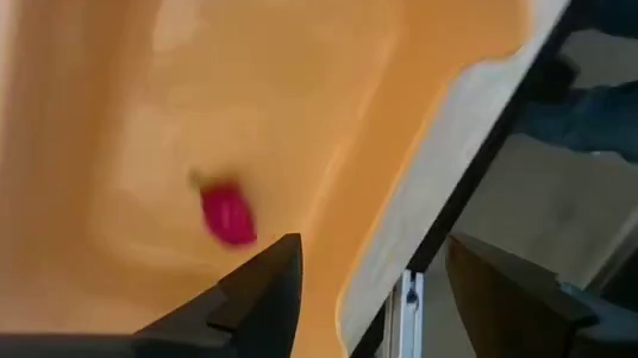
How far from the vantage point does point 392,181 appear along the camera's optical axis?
7.06 inches

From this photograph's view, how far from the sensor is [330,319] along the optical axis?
190 millimetres

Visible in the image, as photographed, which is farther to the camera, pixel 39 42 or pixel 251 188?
pixel 251 188

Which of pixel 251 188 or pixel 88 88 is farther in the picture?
pixel 251 188

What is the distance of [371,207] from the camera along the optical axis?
0.616 ft

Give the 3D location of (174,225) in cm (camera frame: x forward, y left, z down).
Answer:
(21.1, 7.8, 2.5)

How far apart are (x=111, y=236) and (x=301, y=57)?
0.134 metres

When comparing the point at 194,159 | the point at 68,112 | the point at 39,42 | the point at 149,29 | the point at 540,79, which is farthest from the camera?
the point at 540,79

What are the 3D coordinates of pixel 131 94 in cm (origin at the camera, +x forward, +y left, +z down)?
(18.2, 8.6, -3.9)

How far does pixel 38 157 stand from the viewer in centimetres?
13.2

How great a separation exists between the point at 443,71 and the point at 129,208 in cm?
16.8

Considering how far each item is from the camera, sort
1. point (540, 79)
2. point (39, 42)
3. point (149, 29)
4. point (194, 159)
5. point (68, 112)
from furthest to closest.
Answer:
point (540, 79), point (194, 159), point (149, 29), point (68, 112), point (39, 42)

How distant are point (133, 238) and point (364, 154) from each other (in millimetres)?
130

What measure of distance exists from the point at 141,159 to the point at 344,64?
11.2 cm

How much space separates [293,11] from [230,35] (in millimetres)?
31

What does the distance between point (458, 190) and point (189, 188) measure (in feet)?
0.537

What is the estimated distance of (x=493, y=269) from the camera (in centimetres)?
7.7

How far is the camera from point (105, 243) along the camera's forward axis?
0.200 meters

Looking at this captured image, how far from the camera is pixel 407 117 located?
0.178 meters

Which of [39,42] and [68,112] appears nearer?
[39,42]

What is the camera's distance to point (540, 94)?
9.04 inches

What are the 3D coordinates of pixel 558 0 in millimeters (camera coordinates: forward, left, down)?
(208, -133, -99)

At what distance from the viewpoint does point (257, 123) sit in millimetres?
200
